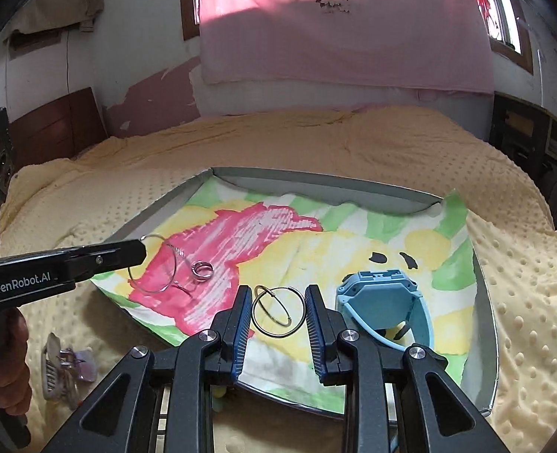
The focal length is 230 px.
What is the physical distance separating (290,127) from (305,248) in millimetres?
708

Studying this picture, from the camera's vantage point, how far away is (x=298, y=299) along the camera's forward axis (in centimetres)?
16.8

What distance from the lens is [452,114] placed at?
0.677 meters

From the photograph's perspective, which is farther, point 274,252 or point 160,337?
point 274,252

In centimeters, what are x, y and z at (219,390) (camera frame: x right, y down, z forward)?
(-3.3, 9.2, 10.1)

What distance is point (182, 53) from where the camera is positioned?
2.784ft

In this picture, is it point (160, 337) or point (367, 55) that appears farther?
point (367, 55)

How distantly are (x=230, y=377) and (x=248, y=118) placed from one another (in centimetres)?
99.2

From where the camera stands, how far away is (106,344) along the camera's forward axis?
13.1cm

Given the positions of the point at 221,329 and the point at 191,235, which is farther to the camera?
the point at 191,235

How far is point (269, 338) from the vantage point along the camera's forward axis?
0.141 m

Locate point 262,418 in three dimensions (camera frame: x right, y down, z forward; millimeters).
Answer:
(-9, 104, 92)

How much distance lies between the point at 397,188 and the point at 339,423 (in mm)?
253

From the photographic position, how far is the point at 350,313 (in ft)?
0.372

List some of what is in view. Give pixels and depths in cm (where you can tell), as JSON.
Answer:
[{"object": "blue watch", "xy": [385, 303], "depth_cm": 12.0}, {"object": "cloth-lined tray", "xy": [311, 182], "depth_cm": 29.8}, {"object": "bed", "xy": [348, 143], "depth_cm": 62.8}, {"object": "gold hoop", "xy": [279, 310]}]

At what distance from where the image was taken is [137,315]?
0.122 metres

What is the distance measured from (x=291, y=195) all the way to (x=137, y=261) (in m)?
0.214

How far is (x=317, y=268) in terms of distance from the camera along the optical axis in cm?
19.4
